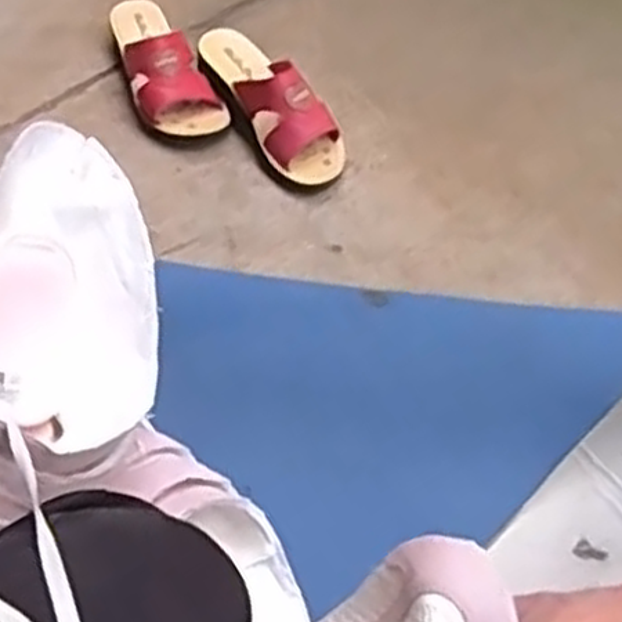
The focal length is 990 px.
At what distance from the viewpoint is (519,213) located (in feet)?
3.227

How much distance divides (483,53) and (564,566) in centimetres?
58.3

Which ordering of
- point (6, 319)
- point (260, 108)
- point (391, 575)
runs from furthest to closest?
point (260, 108) → point (6, 319) → point (391, 575)

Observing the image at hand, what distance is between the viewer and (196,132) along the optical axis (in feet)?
3.422

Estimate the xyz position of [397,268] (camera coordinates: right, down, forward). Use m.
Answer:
(0.083, -0.042, 0.982)

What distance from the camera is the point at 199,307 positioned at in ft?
2.889

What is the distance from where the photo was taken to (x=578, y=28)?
115.6cm

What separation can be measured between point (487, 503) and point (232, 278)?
11.41 inches

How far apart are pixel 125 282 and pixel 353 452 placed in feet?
0.960

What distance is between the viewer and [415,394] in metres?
0.855

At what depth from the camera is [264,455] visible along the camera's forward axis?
2.799ft

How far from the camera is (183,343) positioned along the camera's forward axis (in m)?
0.873

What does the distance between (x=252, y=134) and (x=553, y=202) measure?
0.326 meters

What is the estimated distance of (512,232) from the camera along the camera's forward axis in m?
0.977

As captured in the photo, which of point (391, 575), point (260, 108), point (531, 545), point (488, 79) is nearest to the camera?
point (391, 575)

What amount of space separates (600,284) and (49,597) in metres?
0.859

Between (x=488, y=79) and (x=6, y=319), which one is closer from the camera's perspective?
(x=6, y=319)

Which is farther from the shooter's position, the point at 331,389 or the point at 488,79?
the point at 488,79

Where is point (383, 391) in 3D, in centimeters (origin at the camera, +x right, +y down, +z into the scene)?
(6.1, 6.9, 85.8)

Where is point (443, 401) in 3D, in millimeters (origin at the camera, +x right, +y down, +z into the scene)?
(109, 76, 850)

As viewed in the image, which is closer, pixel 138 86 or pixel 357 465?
pixel 357 465

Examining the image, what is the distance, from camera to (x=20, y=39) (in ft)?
3.728

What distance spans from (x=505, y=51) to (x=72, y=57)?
1.619 ft
